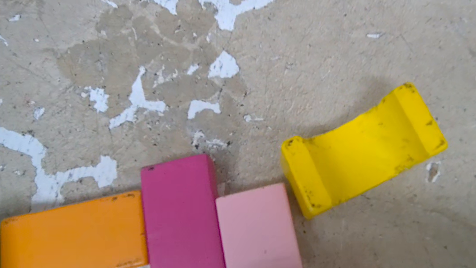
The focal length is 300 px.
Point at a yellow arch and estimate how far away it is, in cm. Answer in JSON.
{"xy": [362, 148], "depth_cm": 13.0}
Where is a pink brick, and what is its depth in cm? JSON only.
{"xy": [265, 260], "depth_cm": 11.9}
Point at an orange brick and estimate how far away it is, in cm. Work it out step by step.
Position in the image: (70, 241)
Edge pixels: (0, 258), (144, 227)
Size in pixels = √((144 - 0)² + (258 - 227)²) = 147 px
Real size ≈ 5.6 cm
Distance from the camera = focal length · real size / size in pixels = 300 · 5.6 / 147 = 11.4 cm
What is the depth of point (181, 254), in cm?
12.0
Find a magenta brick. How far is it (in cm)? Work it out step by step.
Position in the image: (184, 236)
Edge pixels: (147, 245), (220, 236)
Size in pixels = √((220 - 147)² + (245 - 236)²) = 74 px
Real size ≈ 2.9 cm
Distance from the camera = focal length · real size / size in pixels = 300 · 2.9 / 74 = 11.8 cm
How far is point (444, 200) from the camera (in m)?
0.137
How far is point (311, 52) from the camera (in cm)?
15.3
